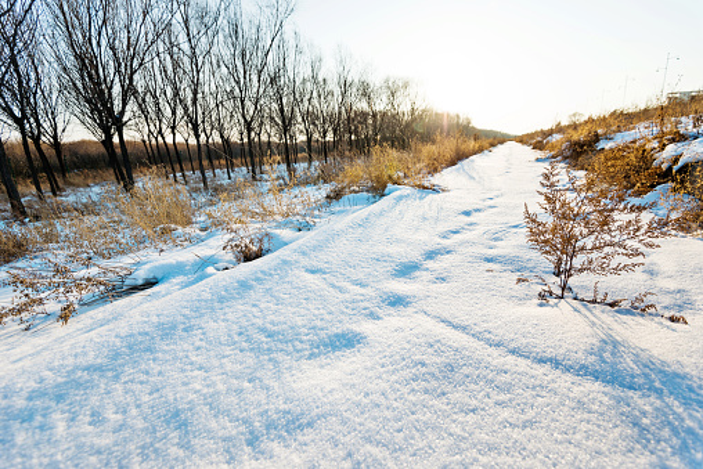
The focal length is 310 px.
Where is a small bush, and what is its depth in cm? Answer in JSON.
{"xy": [588, 228], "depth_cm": 155.1}
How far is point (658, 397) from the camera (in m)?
1.13
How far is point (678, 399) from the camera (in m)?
1.12
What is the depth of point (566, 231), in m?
1.59
